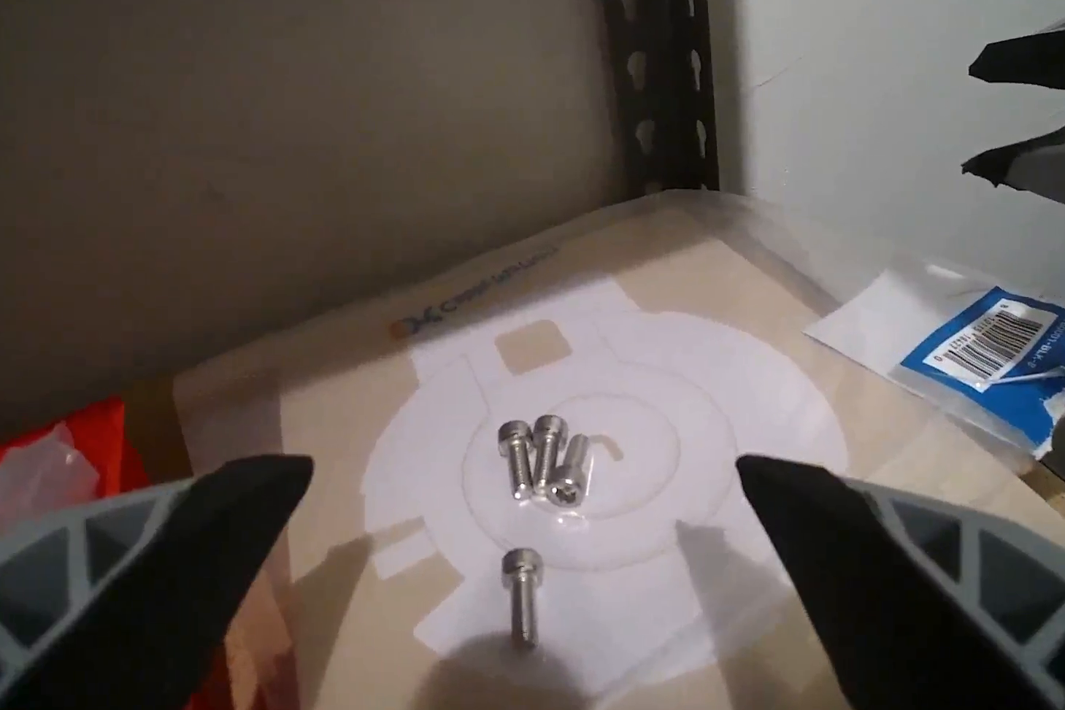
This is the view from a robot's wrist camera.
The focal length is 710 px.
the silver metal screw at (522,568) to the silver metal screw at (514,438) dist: 0.044 m.
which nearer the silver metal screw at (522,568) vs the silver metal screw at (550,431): The silver metal screw at (522,568).
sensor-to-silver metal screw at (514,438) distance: 0.206 m.
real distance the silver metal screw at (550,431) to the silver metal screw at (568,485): 0.019 m.
